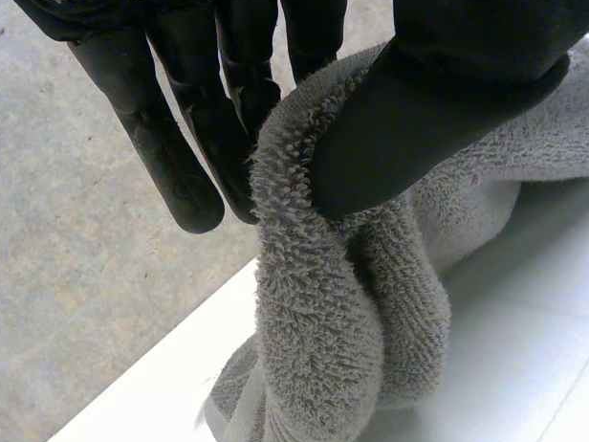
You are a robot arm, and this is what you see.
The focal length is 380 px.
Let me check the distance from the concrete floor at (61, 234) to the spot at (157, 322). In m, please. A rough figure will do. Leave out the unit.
0.20
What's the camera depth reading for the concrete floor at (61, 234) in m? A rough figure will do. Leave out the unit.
0.56
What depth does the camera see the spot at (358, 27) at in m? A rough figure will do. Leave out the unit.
0.77
